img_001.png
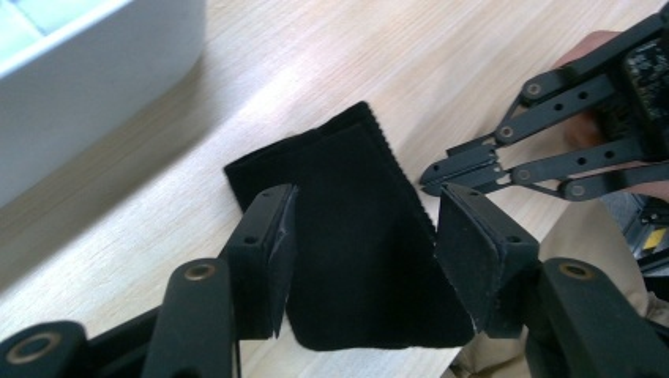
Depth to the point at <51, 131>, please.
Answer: About 10.2 centimeters from the camera.
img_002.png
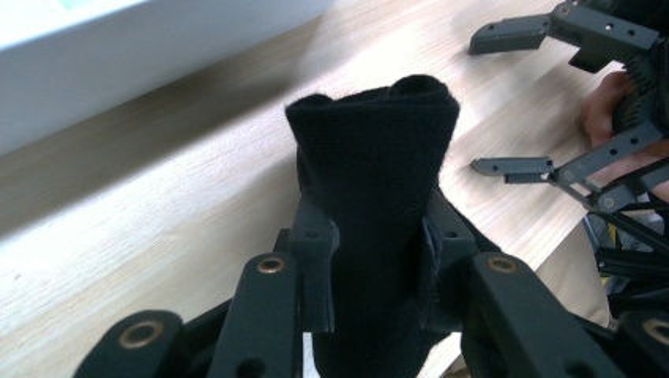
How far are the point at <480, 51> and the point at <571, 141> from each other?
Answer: 11.4 centimeters
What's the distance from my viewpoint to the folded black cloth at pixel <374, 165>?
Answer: It's 7.4 centimeters away.
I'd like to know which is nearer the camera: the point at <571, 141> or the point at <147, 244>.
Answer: Closer: the point at <147, 244>
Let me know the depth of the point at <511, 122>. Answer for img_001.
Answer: 16.4 centimeters or so.
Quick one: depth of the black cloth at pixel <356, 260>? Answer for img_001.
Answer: Roughly 16.6 centimeters.
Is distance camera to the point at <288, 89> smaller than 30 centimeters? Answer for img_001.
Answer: Yes
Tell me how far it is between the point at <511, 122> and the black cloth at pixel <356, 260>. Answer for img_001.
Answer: Around 10.1 centimeters.
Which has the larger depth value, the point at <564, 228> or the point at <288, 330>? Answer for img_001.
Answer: The point at <564, 228> is further.
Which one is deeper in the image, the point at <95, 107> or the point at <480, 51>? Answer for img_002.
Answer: My answer is the point at <480, 51>.
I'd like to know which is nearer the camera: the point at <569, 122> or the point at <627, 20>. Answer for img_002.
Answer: The point at <627, 20> sits closer.
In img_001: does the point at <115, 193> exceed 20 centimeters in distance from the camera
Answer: No
